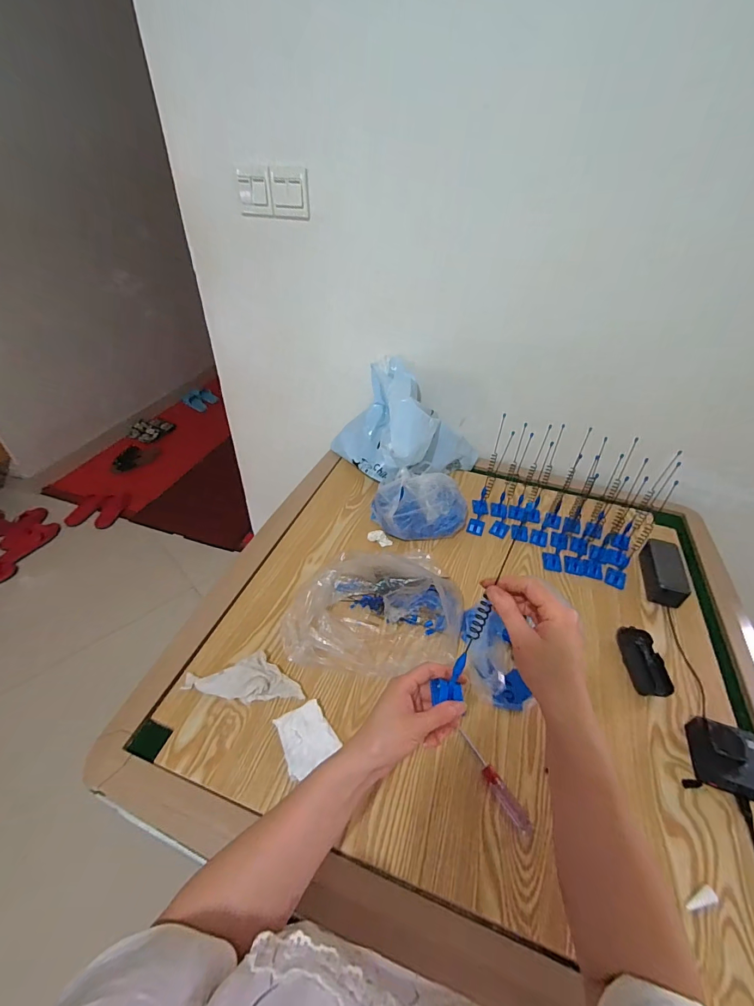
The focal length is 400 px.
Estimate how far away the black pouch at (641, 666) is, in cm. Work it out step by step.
Opposite edges: (628, 626), (658, 697)
Real size ≈ 12.5 cm
Apparent size = √((658 − 628)² + (697 − 626)²) = 77 px
Depth = focal length × real size ÷ apparent size = 400 × 12.5 ÷ 77 = 64.9 cm
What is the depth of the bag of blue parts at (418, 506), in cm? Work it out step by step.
Opposite edges: (371, 506), (467, 506)
Real size ≈ 20.5 cm
Apparent size = 467 − 371 = 96 px
Depth = focal length × real size ÷ apparent size = 400 × 20.5 ÷ 96 = 85.4 cm
